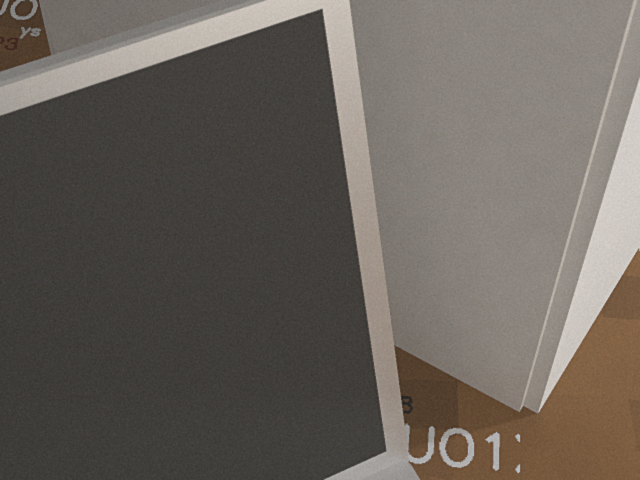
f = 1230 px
Between the spot at pixel (616, 250) and the spot at pixel (136, 473), the one that lies farther from the camera is the spot at pixel (616, 250).
From where the picture was taken, the spot at pixel (325, 255) is about 410 mm away.
In camera coordinates, the spot at pixel (219, 305) has a depth of 401 mm.
The range from the camera to the spot at pixel (632, 51) is 346 mm.
The spot at pixel (589, 423) sits deeper in the scene than the spot at pixel (348, 287), by 81 mm.
